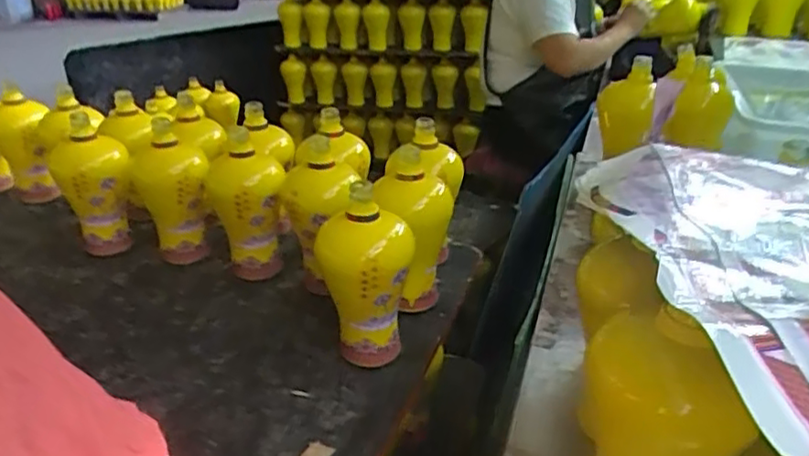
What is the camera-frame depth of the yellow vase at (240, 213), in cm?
86.6
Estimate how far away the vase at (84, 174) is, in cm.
91.6
